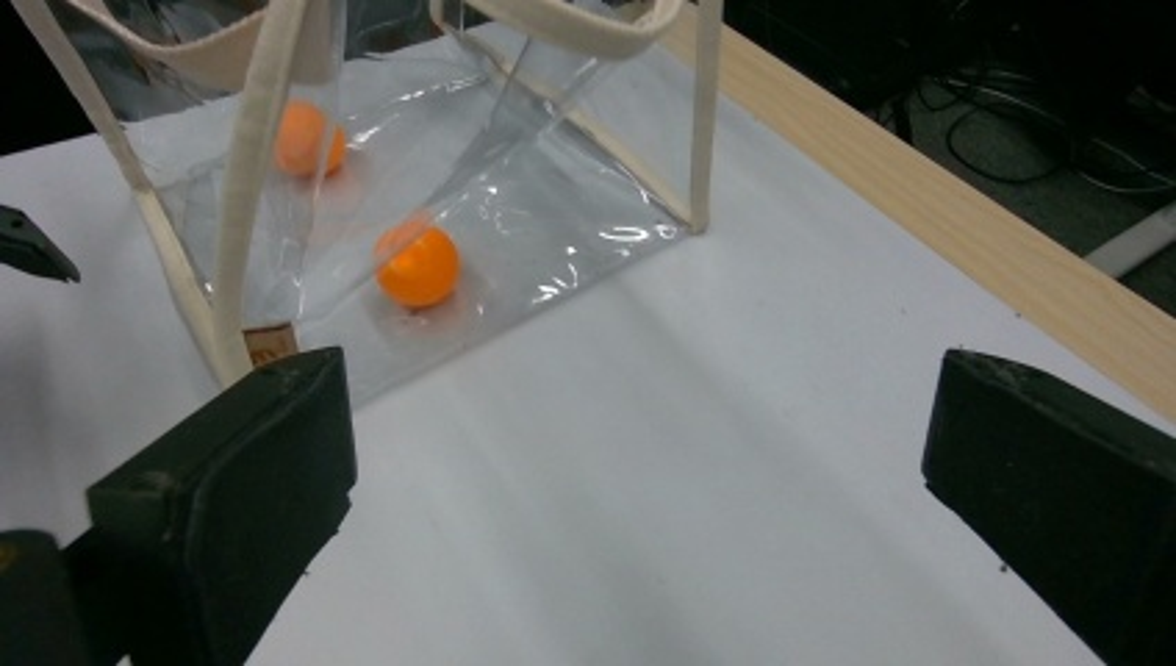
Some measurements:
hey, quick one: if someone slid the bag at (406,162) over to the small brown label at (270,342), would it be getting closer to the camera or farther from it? closer
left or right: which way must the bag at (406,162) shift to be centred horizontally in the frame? right
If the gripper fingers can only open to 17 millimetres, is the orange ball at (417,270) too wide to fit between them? yes
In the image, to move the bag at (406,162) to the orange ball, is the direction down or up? down
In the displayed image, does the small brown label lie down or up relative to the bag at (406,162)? down
